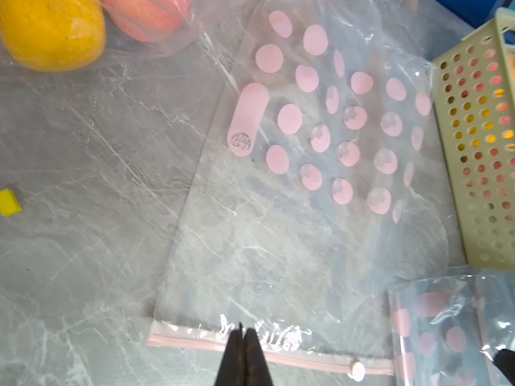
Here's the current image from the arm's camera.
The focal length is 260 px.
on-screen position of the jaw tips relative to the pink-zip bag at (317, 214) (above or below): Below.
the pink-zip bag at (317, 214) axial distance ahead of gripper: 16.0 centimeters.
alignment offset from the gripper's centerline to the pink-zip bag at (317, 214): 7.3 centimeters right; 4.2 centimeters down.
